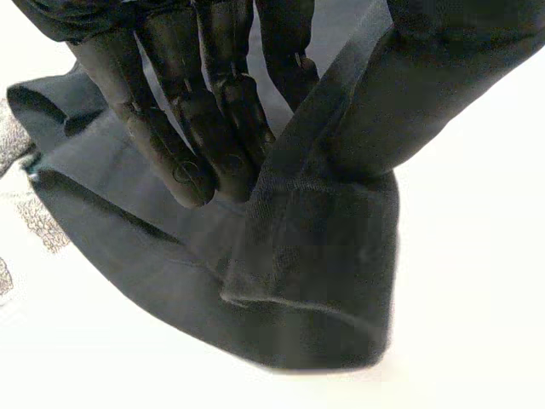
Input: How far is the spot at pixel (11, 127) from me, looking through this camera?
1: 13.8 inches
2: 8.9 inches
Output: 1
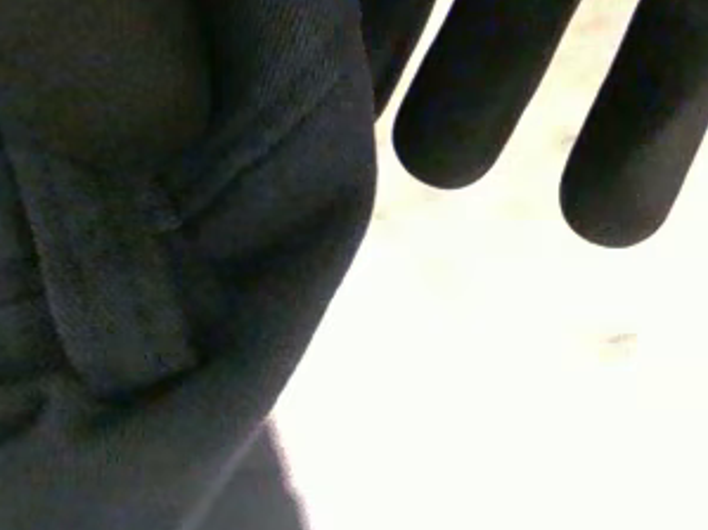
Input: How far is the spot at pixel (616, 417) from me, looking through this camera?
1: 17.8 inches
2: 12.7 inches
3: 24.9 inches
Output: 3
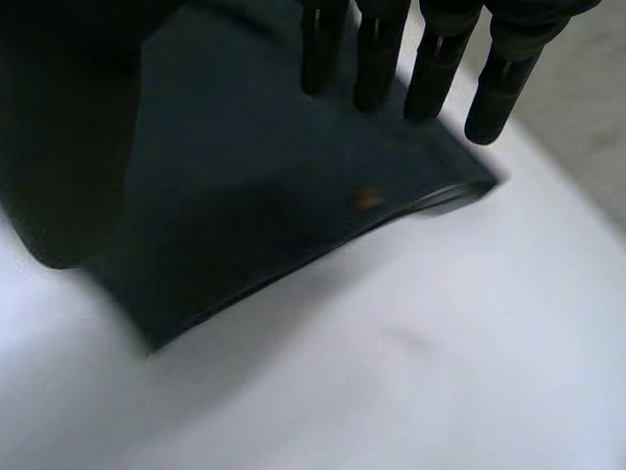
Input: How far is the spot at pixel (398, 449) from me, looking through this camera?
1: 5.5 inches
2: 9.4 inches
Output: 2
